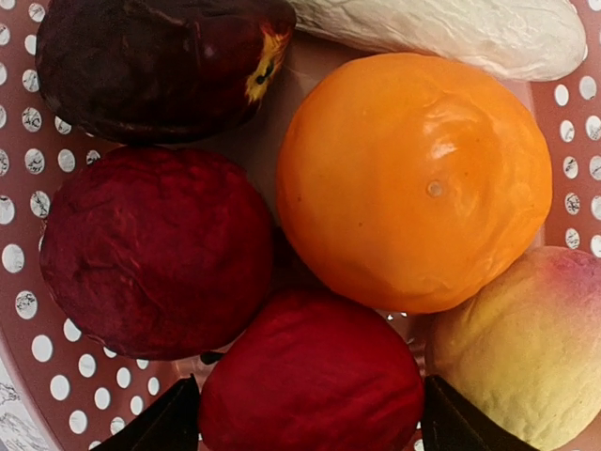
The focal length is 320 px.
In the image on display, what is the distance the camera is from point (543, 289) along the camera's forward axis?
7.0cm

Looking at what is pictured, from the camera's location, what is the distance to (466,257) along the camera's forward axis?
71 millimetres

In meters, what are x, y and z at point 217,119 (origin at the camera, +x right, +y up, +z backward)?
(-0.024, 0.031, -0.081)

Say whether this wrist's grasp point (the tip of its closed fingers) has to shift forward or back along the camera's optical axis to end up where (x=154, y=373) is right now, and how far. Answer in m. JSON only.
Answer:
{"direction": "forward", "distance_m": 0.037}

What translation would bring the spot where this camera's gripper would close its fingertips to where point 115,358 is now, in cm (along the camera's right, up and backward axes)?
(-7.9, 0.2, -1.3)

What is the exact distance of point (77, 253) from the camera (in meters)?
0.062

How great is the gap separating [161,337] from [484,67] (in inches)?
4.61

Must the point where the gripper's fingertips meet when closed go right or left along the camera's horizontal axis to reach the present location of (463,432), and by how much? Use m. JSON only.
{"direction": "right", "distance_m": 0.038}

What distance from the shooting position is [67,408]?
0.244 ft

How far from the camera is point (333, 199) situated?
0.068 metres

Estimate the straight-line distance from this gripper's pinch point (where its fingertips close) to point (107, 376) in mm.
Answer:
79

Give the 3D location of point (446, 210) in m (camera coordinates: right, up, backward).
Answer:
(0.032, 0.005, -0.068)

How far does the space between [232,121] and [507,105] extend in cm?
7.6

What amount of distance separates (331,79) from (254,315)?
0.214 feet

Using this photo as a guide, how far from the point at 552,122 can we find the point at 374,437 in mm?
134

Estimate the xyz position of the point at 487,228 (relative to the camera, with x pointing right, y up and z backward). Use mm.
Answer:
(45, 1, -70)

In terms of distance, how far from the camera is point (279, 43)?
0.076m

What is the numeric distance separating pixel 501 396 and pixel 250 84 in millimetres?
107

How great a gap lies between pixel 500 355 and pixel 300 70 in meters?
0.120

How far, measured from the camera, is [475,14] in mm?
65

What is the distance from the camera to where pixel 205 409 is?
0.075 m

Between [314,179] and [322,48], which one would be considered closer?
[314,179]

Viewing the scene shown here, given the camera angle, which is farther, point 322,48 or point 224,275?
point 322,48

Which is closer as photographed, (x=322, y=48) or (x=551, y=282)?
(x=551, y=282)

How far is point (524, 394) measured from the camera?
0.062 metres
